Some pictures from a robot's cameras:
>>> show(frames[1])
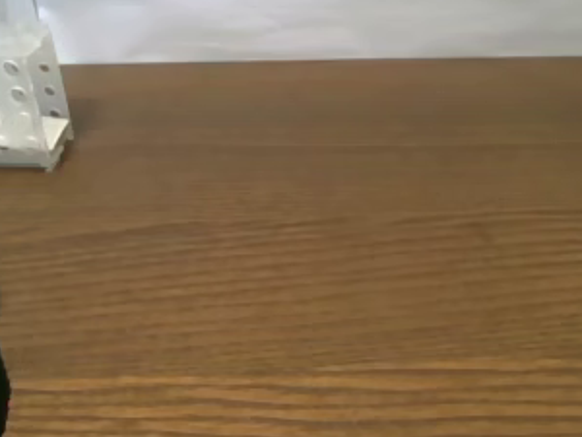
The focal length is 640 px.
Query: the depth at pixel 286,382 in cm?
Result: 31.4
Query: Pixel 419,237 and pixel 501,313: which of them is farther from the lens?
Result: pixel 419,237
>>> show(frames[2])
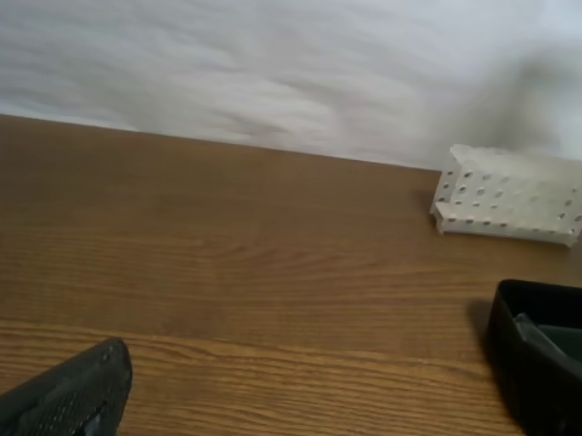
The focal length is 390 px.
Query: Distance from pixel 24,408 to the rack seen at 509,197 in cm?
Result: 48.8
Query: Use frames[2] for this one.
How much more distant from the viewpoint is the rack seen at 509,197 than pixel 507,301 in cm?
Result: 11.4
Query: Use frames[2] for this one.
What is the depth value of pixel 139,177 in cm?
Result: 51.8
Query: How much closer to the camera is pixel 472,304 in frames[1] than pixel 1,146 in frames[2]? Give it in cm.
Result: 19.9
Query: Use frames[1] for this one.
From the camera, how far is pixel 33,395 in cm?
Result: 31.0
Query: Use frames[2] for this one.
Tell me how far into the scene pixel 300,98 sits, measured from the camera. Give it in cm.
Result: 59.2
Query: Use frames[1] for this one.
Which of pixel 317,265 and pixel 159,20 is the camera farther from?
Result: pixel 159,20
